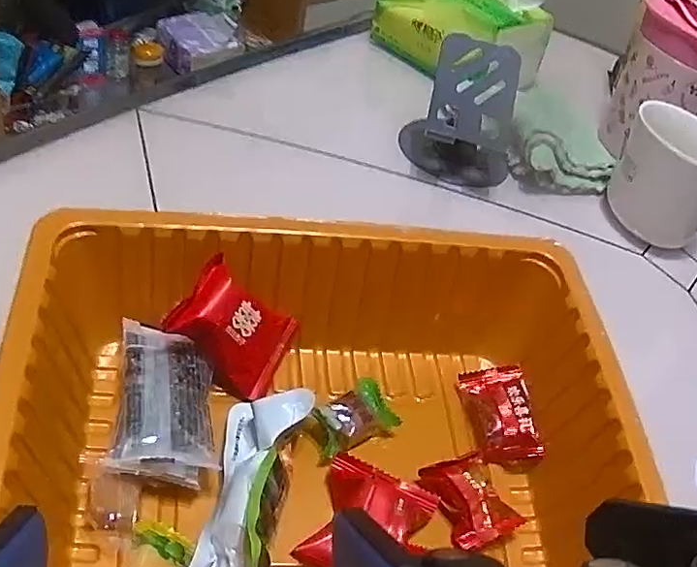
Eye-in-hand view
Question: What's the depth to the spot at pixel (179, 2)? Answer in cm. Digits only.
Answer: 125.6

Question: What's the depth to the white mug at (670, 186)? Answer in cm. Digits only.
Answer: 47.9

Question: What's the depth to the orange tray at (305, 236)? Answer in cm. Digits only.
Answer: 34.7

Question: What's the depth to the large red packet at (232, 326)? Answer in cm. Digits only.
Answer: 32.9

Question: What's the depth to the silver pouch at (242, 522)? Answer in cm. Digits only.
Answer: 27.2

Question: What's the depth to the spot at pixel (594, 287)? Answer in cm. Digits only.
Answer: 47.4

